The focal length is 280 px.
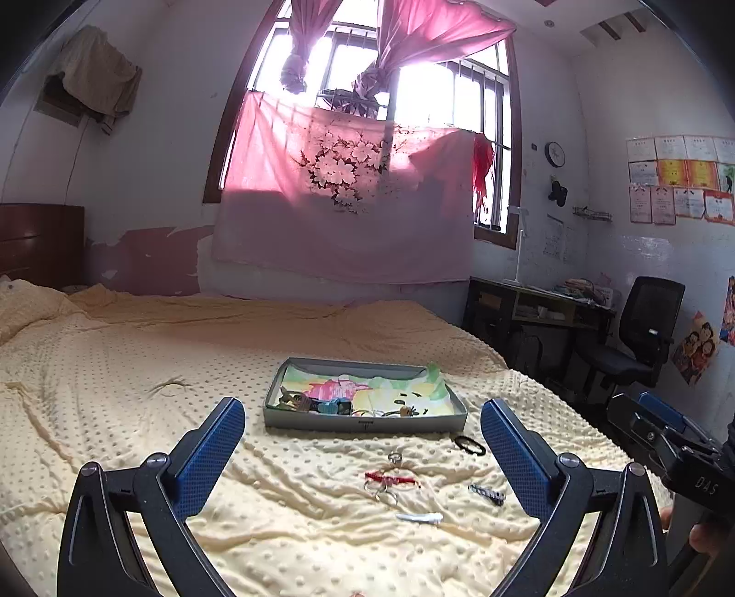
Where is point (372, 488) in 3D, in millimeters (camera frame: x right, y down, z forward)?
(11, 204, 300)

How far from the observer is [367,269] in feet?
4.422

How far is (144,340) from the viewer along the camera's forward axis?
0.596 metres

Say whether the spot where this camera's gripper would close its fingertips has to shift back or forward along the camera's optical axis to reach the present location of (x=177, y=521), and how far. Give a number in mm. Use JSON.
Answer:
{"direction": "back", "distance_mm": 89}

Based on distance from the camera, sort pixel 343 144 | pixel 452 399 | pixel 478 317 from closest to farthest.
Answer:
pixel 452 399
pixel 343 144
pixel 478 317

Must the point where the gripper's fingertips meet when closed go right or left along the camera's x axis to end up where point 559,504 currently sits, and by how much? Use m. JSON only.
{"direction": "right", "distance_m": 0.050}

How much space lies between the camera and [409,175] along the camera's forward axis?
1.290 meters

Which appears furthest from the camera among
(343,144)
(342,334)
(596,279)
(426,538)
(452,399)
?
(596,279)

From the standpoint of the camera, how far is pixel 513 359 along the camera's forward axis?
1.153m

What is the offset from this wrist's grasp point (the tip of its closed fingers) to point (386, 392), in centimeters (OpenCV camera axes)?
(4.9, 11.5, 44.4)

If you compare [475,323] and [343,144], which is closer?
[343,144]

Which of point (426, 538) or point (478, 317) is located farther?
point (478, 317)

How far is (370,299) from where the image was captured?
139.5 cm

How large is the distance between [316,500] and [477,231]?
153.7cm

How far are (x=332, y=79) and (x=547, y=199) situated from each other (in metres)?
1.524

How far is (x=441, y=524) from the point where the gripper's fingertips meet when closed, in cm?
24.8

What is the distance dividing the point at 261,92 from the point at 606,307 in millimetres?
2279

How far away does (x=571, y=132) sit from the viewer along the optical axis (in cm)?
133.9

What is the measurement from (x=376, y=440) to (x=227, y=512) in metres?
0.241

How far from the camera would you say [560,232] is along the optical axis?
153.1 cm

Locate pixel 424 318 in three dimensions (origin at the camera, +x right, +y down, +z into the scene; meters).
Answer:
(0.249, -0.005, 1.130)

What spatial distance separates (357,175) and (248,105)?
72.6cm

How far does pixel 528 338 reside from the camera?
1.139 meters

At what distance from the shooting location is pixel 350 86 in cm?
115.7

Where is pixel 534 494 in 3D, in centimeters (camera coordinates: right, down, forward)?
(5.0, 5.1, 6.0)

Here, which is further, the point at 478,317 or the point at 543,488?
the point at 478,317

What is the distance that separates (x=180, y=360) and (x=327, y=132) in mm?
1238
